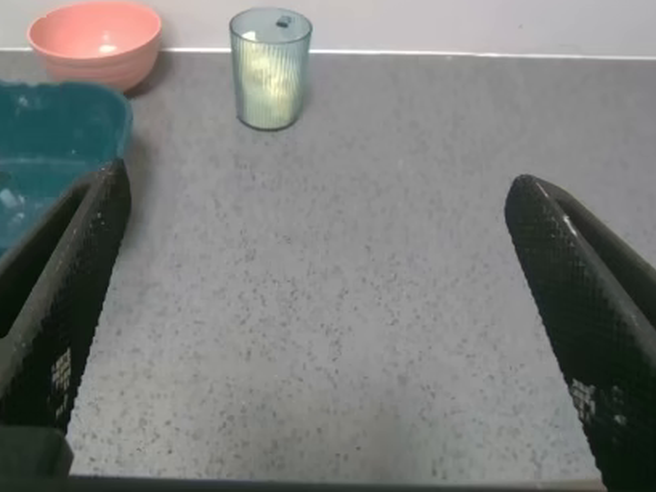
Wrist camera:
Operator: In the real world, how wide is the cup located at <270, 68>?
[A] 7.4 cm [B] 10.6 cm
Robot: A
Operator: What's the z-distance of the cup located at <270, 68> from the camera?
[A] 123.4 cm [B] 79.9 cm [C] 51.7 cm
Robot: C
